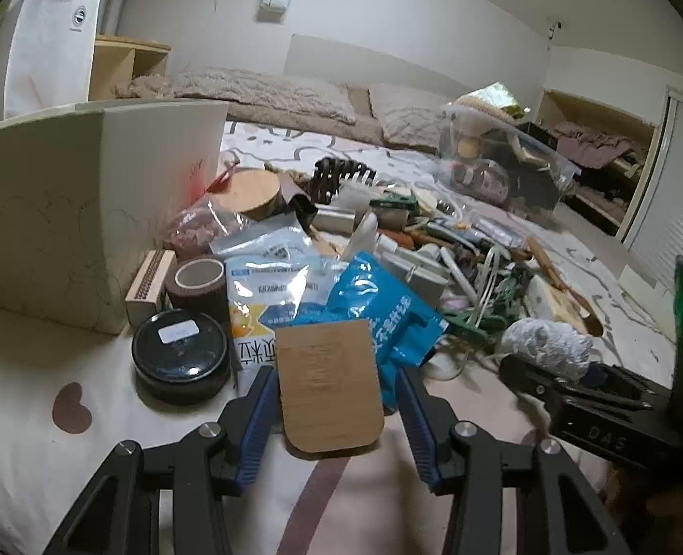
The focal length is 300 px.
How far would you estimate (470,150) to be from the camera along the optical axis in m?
0.622

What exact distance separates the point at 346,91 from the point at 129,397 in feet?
4.179

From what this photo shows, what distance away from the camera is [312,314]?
0.144 meters

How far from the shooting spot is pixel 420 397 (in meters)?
0.093

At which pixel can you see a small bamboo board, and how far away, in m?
[329, 385], 0.115 m

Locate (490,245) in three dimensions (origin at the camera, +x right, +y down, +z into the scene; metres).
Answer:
(0.154, -0.035, 0.279)

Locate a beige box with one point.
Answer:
(43, 208)

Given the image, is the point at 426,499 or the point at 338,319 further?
the point at 338,319

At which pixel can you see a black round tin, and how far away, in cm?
[181, 353], 11.5 cm

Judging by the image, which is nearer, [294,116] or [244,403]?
[244,403]

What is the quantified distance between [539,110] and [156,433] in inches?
78.90

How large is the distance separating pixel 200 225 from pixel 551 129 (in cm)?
181.6

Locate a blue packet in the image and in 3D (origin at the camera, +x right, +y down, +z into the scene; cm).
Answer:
(389, 312), at (2.4, 1.7, 14.7)

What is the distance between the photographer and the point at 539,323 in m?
0.157

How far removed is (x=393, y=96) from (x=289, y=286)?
1.154 m

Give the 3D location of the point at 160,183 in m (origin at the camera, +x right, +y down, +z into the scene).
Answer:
(-0.115, -0.062, 0.158)

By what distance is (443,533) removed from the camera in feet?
0.274

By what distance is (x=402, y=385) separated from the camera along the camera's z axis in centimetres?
10.5

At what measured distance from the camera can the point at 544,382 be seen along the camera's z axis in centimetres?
13.3

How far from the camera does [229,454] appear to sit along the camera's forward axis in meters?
0.069

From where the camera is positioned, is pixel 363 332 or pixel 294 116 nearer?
pixel 363 332
